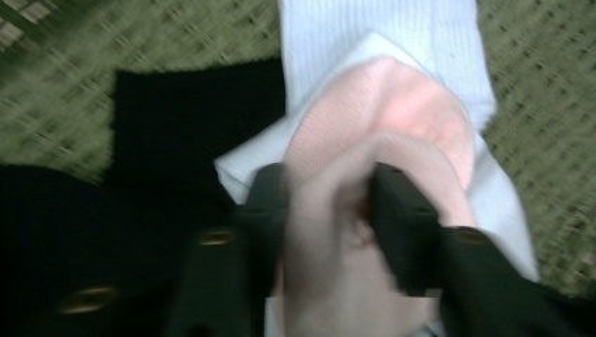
- range to the surface at (x=134, y=173): 12.8 cm
- nearest to cam (the surface at (x=332, y=207)|the surface at (x=309, y=69)): the surface at (x=332, y=207)
- the surface at (x=72, y=146) vs the surface at (x=575, y=72) nearer: the surface at (x=72, y=146)
